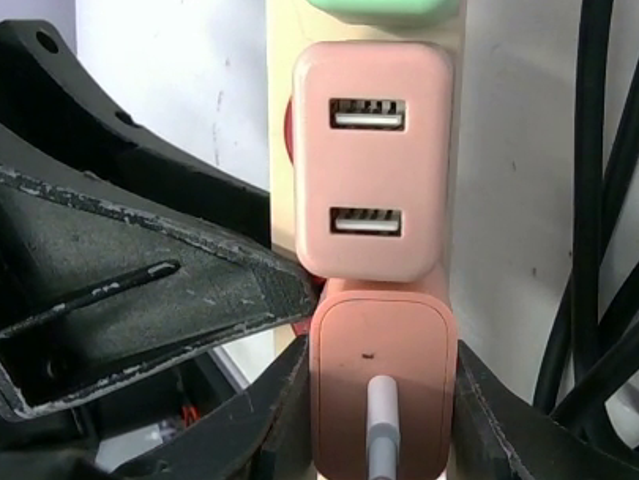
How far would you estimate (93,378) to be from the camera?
0.171 m

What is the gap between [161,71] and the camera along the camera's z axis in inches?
15.92

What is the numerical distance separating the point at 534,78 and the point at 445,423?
0.108 metres

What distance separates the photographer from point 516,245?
0.627 ft

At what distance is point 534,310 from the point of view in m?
0.188

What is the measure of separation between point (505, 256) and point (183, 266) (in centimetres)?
10.0

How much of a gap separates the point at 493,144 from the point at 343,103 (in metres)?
0.099

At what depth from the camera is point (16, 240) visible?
16.6cm

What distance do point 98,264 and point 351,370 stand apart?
0.257 ft

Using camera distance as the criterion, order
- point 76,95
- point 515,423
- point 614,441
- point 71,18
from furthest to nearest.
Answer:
point 71,18, point 76,95, point 614,441, point 515,423

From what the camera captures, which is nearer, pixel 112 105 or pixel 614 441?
pixel 614 441

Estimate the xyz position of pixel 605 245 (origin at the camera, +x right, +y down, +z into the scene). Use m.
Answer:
(0.078, 0.001, 0.163)

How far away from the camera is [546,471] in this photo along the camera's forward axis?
0.220 ft

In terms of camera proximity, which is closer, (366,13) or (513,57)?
(366,13)

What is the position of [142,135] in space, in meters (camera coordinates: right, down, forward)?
(-0.054, -0.032, 0.203)

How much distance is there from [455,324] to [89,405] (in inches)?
13.09

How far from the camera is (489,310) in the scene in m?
0.204

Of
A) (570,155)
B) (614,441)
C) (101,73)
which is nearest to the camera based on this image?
(614,441)

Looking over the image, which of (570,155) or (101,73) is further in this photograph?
(101,73)

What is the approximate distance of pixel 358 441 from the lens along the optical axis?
12.2 centimetres

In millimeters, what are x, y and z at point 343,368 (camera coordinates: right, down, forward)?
(5, 25, 120)

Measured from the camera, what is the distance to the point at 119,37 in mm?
459
